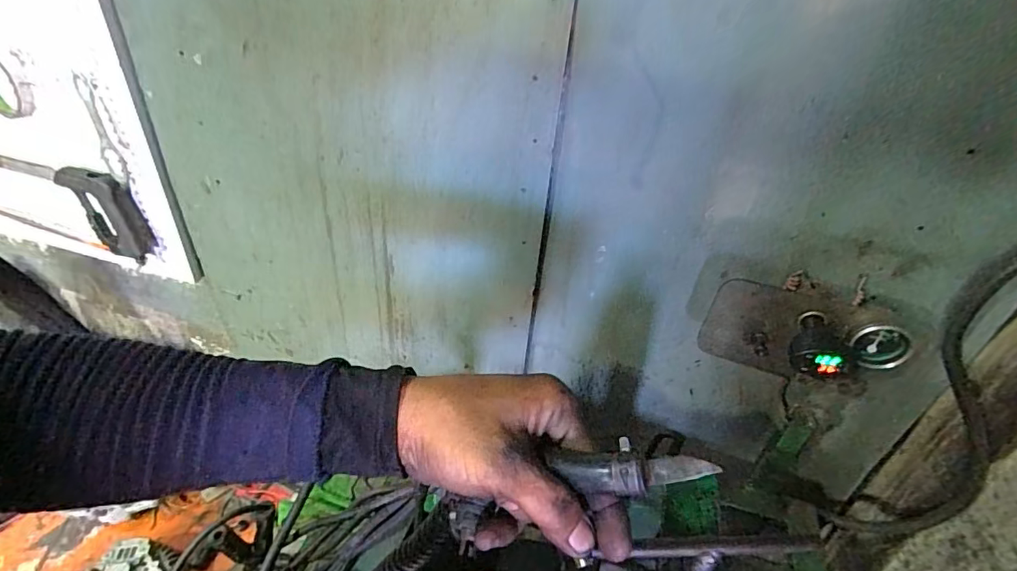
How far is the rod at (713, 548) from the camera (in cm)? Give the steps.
Edges: (633, 548), (821, 543)
Physical size ~ 10.0 cm
Size in the image = sqrt((821 - 633)**2 + (548 - 543)**2) = 188 px
Focal length ~ 500 px
Distance = focal length * physical size / size in the image = 500 * 10.0 / 188 = 26.6 cm
